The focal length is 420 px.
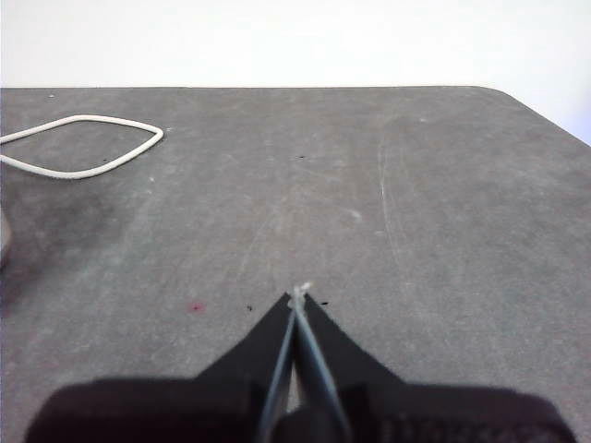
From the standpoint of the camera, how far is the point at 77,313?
280mm

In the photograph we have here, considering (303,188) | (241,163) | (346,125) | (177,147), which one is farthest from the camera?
(346,125)

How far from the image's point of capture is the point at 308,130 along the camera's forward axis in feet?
1.856

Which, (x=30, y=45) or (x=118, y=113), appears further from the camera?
(x=30, y=45)

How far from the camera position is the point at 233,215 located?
15.17 inches

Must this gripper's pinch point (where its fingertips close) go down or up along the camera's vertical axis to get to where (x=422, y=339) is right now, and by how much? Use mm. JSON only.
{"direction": "down", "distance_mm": 51}

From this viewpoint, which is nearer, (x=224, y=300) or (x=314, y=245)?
(x=224, y=300)

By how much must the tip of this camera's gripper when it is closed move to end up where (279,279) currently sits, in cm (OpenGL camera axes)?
(-1.8, -1.9, -18.1)

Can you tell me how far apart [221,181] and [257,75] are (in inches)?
13.78

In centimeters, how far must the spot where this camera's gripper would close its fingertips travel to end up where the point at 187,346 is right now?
15.5

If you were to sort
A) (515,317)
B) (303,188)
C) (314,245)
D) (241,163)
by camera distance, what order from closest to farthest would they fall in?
1. (515,317)
2. (314,245)
3. (303,188)
4. (241,163)

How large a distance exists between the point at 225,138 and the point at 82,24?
0.340 m

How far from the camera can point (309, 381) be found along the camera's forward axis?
100 mm

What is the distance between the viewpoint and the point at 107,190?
1.367ft

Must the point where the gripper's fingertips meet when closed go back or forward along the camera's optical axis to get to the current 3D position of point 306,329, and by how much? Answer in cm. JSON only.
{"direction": "back", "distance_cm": 2.9}

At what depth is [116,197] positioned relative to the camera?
0.407 meters

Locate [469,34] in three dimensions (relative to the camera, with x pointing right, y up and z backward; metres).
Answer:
(0.281, 0.314, -0.706)

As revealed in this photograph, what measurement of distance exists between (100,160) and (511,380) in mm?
448

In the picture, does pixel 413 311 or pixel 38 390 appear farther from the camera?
pixel 413 311

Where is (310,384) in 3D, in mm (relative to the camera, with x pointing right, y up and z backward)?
(2, -39, -99)

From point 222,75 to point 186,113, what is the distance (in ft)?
0.484

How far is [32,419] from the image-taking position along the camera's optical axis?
218 mm

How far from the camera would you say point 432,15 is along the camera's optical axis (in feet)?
2.254

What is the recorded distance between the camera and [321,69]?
724 millimetres

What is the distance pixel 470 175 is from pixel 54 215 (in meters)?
0.422

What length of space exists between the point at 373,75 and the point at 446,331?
22.30 inches

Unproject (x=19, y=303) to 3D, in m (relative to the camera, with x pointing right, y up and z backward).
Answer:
(-0.194, -0.057, -0.287)
